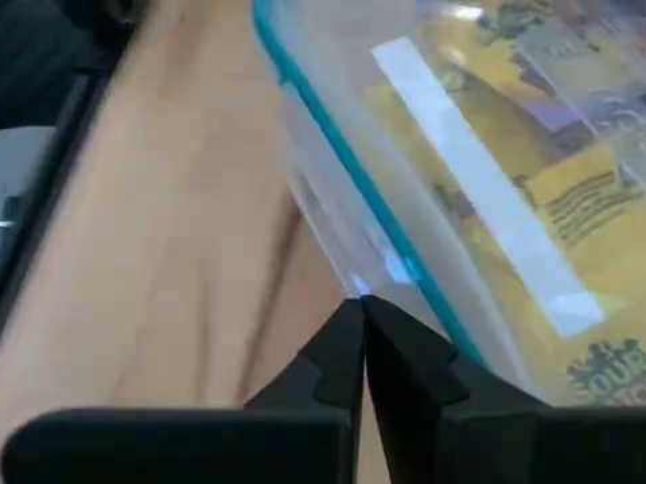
which one is more distant the spot at (412, 451) or the spot at (101, 199)
Answer: the spot at (101, 199)
Report the point-to-point distance between the spot at (232, 211) and the spot at (156, 264).
Answer: 3.8 cm
How much farther into the scene does the spot at (34, 182) lie than the spot at (172, 343)?
Answer: 2.6 cm
